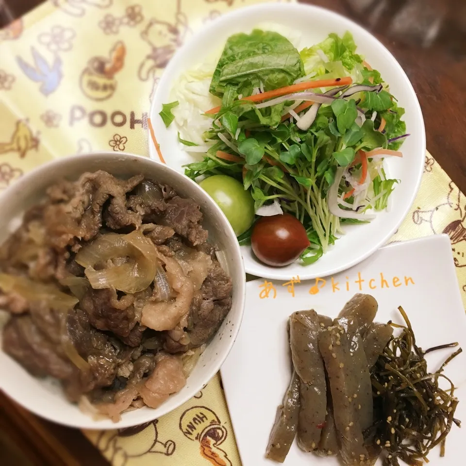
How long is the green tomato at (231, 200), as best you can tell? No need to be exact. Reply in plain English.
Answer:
Along its longest axis, the green tomato at (231, 200) measures 36 millimetres.
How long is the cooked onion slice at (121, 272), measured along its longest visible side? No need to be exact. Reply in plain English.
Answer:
Judging from the image, the cooked onion slice at (121, 272) is about 39 millimetres long.
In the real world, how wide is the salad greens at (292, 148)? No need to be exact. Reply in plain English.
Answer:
The width across the salad greens at (292, 148) works out to 127 millimetres.
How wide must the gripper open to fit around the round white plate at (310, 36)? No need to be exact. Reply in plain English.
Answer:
Side to side, the width of the round white plate at (310, 36) is about 168 millimetres.
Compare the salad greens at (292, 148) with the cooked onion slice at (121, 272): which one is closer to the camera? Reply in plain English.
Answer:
Of the salad greens at (292, 148) and the cooked onion slice at (121, 272), the shallower in depth is the cooked onion slice.
